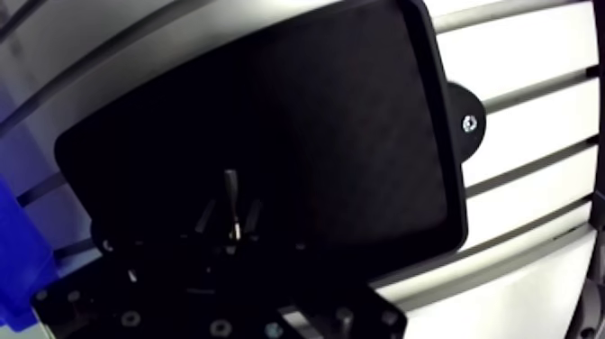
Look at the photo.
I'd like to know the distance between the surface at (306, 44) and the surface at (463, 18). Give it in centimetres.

About 8.3 cm.

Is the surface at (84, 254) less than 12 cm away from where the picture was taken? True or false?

False.

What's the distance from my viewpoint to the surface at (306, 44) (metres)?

About 0.147 m.

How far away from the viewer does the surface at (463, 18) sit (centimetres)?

About 14.8 cm.

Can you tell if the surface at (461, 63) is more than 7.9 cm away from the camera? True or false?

True.

